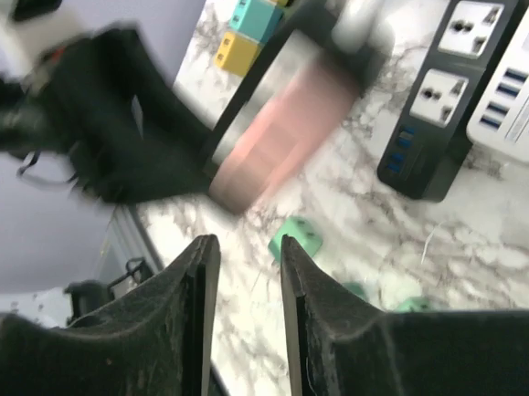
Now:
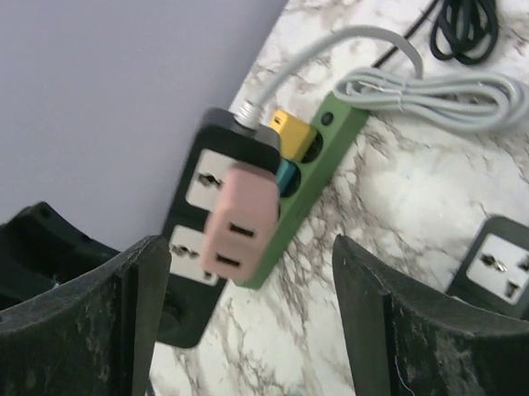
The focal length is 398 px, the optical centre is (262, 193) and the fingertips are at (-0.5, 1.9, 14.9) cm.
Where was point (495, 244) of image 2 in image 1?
[464, 9]
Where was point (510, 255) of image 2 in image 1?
[477, 14]
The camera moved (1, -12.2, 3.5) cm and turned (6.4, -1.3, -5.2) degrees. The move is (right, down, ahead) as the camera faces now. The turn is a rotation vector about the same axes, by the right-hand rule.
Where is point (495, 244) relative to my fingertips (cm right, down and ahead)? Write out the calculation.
Same point in image 1: (464, 9)
Lens distortion: small
Without the rotation = (464, 9) rotated by (-6.4, 1.3, 5.2) degrees = (480, 77)
Shift in y = 77 − 244 = -167 px
Pixels from centre = 77 − 193 = -116 px
Depth = (focal length × move down − pixels from centre × move ahead) / shift = (398 × (-12.2) − (-116) × 3.5) / (-167) = (-4855.6 − (-406)) / (-167) = -4449.6 / (-167) = 26.6 cm
Right of the camera ≈ 15.8 cm
Down from the camera ≈ 3.5 cm
From the fingertips = (right, down, depth) − fingertips = (15.8, 3.5, 26.6) − (-0.5, 1.9, 14.9) = (16.3, 1.6, 11.7) cm
Between the fingers? no
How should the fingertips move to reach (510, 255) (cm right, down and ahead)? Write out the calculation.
Same point in image 1: (477, 14)
Lens distortion: small
Without the rotation = (477, 14) rotated by (-6.4, 1.3, 5.2) degrees = (493, 83)
Shift in y = 83 − 255 = -172 px
Pixels from centre = 83 − 193 = -110 px
Depth = (focal length × move down − pixels from centre × move ahead) / shift = (398 × (-12.2) − (-110) × 3.5) / (-172) = (-4855.6 − (-385)) / (-172) = -4470.6 / (-172) = 26.0 cm
Right of the camera ≈ 16.4 cm
Down from the camera ≈ 4.1 cm
From the fingertips = (right, down, depth) − fingertips = (16.4, 4.1, 26.0) − (-0.5, 1.9, 14.9) = (16.9, 2.2, 11.1) cm
Between the fingers? no
